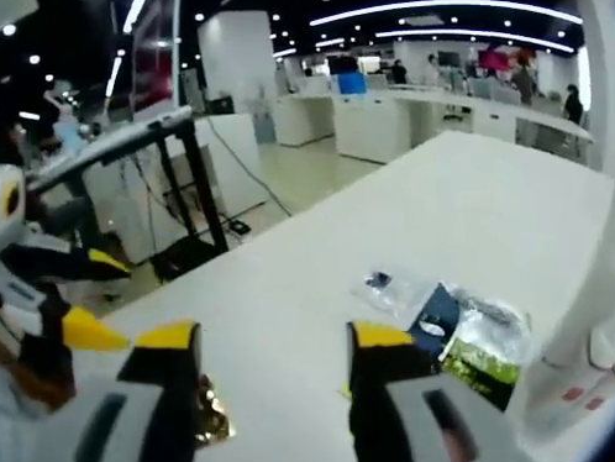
Could you estimate how much farther the surface at (x=221, y=345) is from the camera than the surface at (x=173, y=336)? No need to be exact. Don't use digits.

Twelve centimetres.

At what distance from the camera does the surface at (x=222, y=134) appear? No need to be exact. Don't use digits.

One hundred seventy-five centimetres.

Q: distance between the surface at (x=173, y=336) and the surface at (x=221, y=345)? No need to be exact. Don't use digits.

Fourteen centimetres.

The surface at (x=355, y=235) is how far from the camera? No need to be exact. Don't use digits.

Thirty-four centimetres.

how far away is the surface at (x=289, y=224) from the camera in this shot
No need to be exact. Don't use digits.

Thirty-eight centimetres.

I'd like to know the distance between the surface at (x=222, y=134) and the surface at (x=355, y=235). No need to be exact. Don't use digits.

One hundred seventy-three centimetres.

